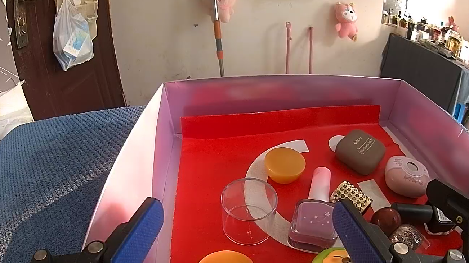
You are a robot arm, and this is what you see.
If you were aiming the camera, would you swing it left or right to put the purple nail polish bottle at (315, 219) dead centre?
right
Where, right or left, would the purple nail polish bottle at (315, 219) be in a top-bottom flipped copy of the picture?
right
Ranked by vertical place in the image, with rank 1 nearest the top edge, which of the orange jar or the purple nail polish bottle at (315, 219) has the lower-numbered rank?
the orange jar
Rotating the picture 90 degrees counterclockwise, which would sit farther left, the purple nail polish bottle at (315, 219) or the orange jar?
the orange jar
